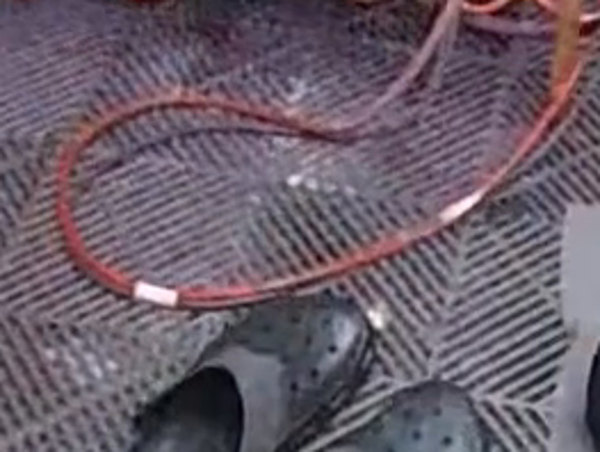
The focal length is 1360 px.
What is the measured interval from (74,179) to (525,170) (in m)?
0.432

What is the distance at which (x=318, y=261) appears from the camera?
1.256 m

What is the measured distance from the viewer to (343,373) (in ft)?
3.563

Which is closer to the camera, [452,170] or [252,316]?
[252,316]

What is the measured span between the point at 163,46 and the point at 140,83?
0.209ft

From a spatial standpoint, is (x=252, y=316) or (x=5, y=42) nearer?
(x=252, y=316)

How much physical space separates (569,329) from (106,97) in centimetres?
53.4

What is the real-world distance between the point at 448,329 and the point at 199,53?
440 millimetres

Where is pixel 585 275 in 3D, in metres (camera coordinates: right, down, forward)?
(0.253, 0.043, 1.190)

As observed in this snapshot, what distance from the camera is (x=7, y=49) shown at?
1.475 metres

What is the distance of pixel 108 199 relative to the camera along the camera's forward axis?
132.7cm

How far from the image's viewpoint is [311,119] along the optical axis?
4.428 feet

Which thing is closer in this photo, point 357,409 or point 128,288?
point 357,409

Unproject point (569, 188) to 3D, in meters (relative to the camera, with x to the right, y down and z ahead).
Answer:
(0.250, -0.036, 1.254)

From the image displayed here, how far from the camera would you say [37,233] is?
128.7 centimetres

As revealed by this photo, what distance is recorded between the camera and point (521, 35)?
1.319m

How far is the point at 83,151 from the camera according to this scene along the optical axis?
4.444ft

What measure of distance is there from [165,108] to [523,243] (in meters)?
0.389

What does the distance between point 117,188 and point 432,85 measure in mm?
319

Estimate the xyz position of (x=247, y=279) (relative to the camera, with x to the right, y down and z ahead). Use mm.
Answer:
(-48, 49, 1254)

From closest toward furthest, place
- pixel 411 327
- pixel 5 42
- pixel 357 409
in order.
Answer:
pixel 357 409
pixel 411 327
pixel 5 42

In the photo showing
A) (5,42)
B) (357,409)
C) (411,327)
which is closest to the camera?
(357,409)

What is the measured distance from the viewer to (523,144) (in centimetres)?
126.9
